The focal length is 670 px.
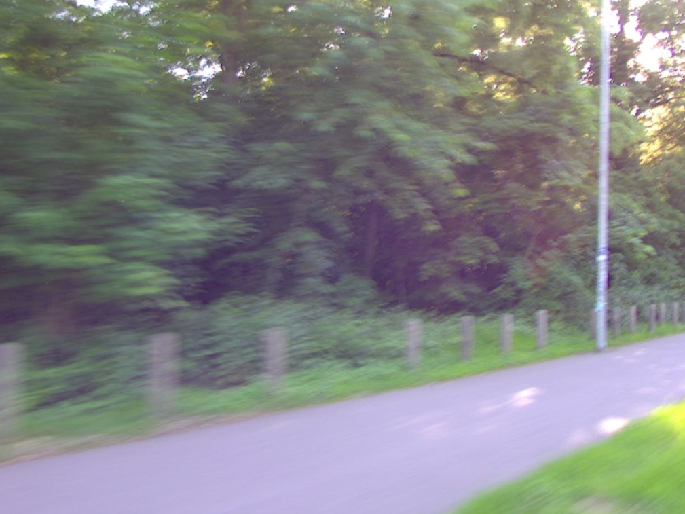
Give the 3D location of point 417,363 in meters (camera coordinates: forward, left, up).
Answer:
(10.79, -1.16, -1.63)

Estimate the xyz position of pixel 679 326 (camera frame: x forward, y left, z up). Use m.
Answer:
(22.96, -10.76, -2.18)

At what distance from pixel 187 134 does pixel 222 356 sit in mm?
3611

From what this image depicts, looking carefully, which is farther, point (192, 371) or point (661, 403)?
point (661, 403)

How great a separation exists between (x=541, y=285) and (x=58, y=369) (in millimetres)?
14257

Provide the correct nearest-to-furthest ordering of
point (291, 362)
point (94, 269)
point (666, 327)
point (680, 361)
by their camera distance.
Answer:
1. point (94, 269)
2. point (291, 362)
3. point (680, 361)
4. point (666, 327)

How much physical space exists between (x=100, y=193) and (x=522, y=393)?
6.03 metres

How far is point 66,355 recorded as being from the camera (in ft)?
25.8

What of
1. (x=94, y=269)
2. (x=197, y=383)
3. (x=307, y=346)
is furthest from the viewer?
(x=307, y=346)

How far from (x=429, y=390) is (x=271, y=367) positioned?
2.17m

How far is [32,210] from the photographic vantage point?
6997 millimetres

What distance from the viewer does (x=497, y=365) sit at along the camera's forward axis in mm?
12031

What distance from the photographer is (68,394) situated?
7.49 m

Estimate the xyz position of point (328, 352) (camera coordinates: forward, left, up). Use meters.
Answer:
(10.55, 0.23, -1.45)

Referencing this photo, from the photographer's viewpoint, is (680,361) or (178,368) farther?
(680,361)

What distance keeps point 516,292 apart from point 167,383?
14.5m

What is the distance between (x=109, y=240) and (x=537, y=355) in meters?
8.82

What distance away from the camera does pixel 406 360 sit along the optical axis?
10.5m

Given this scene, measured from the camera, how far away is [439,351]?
12285mm

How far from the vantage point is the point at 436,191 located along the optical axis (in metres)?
16.9

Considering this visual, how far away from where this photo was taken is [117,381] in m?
7.43

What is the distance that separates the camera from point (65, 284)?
8.09 meters

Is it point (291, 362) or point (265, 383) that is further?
point (291, 362)
